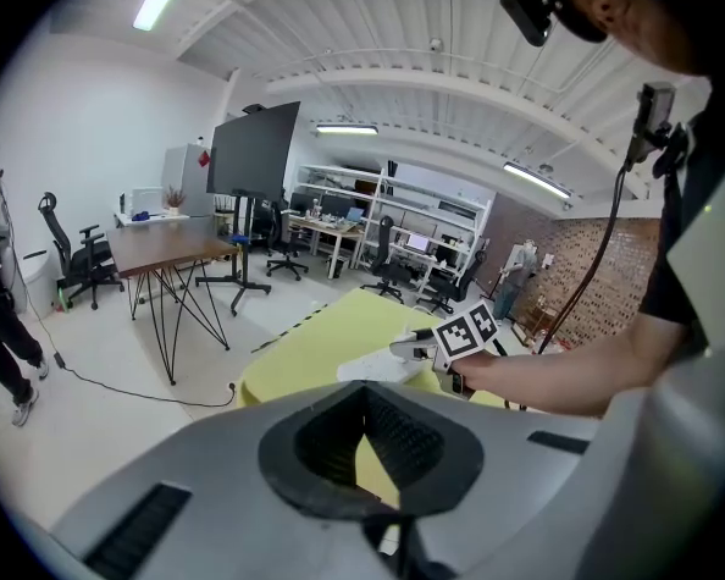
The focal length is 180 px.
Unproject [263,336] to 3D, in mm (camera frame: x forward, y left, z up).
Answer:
(1336, 791, -367)

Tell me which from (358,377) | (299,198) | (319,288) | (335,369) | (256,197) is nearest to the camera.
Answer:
(358,377)

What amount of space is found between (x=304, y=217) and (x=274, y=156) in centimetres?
215.1

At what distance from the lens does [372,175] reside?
305.3 cm

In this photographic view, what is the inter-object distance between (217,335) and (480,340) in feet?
4.72

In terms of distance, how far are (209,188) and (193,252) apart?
1.38 m

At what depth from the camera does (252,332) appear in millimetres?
1328

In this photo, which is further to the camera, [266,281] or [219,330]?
[266,281]

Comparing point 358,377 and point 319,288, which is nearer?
point 358,377

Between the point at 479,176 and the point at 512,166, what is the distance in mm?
992

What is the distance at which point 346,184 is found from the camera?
4.29 m

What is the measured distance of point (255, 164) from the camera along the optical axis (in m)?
1.10

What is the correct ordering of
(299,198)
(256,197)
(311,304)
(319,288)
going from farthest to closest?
(299,198) → (319,288) → (311,304) → (256,197)

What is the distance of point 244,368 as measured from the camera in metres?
1.02

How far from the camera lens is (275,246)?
88.78 inches

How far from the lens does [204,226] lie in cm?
184.3

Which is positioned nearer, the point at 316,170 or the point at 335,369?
the point at 335,369

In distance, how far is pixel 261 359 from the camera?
32.1 centimetres

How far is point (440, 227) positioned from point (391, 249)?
198.1 cm

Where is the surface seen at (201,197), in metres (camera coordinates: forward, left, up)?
(1.617, 1.864, 1.098)

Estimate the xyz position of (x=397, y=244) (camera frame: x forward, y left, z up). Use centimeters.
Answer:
(297.6, -57.4, 74.8)

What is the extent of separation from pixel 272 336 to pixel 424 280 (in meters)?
2.38

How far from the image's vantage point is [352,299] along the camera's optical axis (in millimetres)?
671
